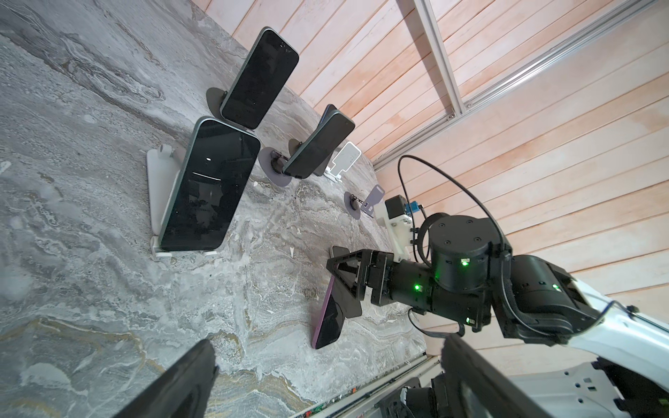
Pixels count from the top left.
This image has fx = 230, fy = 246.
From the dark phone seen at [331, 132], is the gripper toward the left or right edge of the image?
left

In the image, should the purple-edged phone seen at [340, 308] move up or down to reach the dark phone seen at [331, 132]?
up

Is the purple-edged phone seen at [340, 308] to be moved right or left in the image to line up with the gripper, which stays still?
left

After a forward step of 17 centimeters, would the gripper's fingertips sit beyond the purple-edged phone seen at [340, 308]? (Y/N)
N

